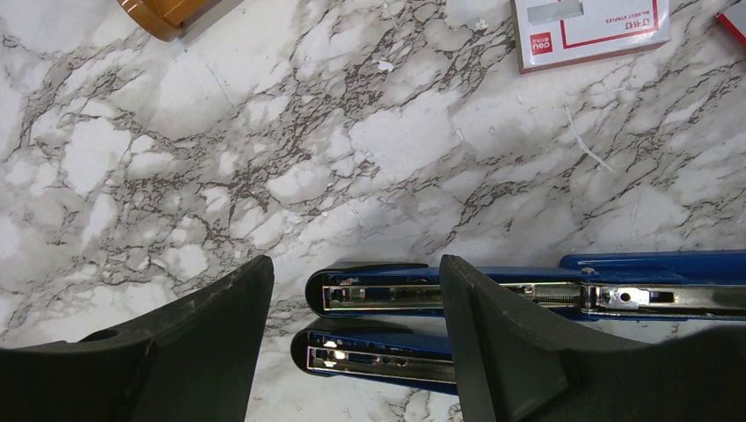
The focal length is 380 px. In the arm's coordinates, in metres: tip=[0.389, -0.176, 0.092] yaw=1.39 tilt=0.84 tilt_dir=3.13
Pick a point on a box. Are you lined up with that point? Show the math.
Box: at (571, 31)
Spot straight below the gripper: (386, 242)
Gap right in the image ~ 0.095 m
Gap up in the image ~ 0.109 m
Image right, in the arm's axes = (cos(yaw), sin(yaw)) = (cos(1.39), sin(1.39)) = (0.180, 0.984)
Image up, in the arm's axes = (-sin(yaw), cos(yaw)) = (-0.984, 0.180)
Move = gap right * image right + gap up * image up = 0.095 * (0.180, 0.984) + 0.109 * (-0.984, 0.180) = (-0.090, 0.113) m
Target = tip + move = (0.389, -0.176) + (-0.090, 0.113) = (0.299, -0.063) m
Distance to move = sqrt((-0.090)**2 + 0.113**2) = 0.144 m
Lined up (within 0.02 m)? 0.144 >= 0.02, so no
